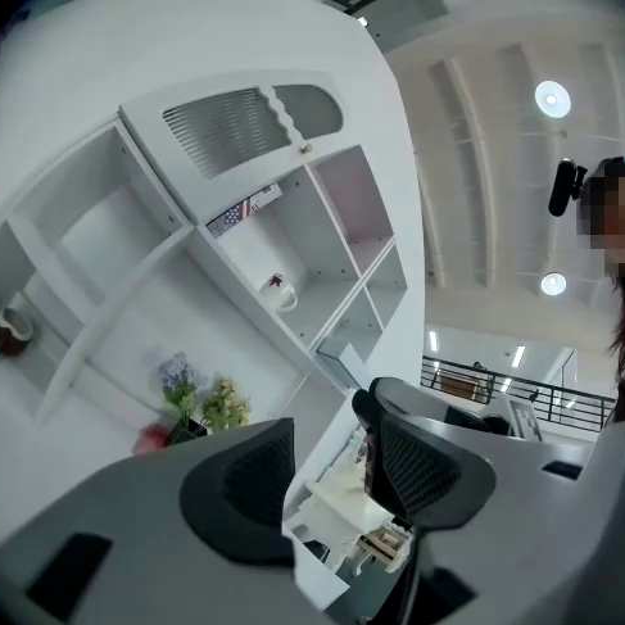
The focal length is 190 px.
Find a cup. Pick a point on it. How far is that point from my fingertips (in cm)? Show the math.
Where the fingertips would meet: at (346, 414), depth ≈ 11.0 cm
Cup: at (277, 293), depth ≈ 49.2 cm
Forward = object depth − fingertip depth = 49.2 − 11.0 = 38.2 cm
Right of the fingertips ≈ -15.2 cm
Down from the fingertips ≈ -13.8 cm
Total distance = √(forward² + right² + down²) = √(38.2² + (-15.2)² + (-13.8)²) = 43.4 cm
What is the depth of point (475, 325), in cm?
547.8
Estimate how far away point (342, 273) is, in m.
0.703
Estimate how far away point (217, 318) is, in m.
0.576
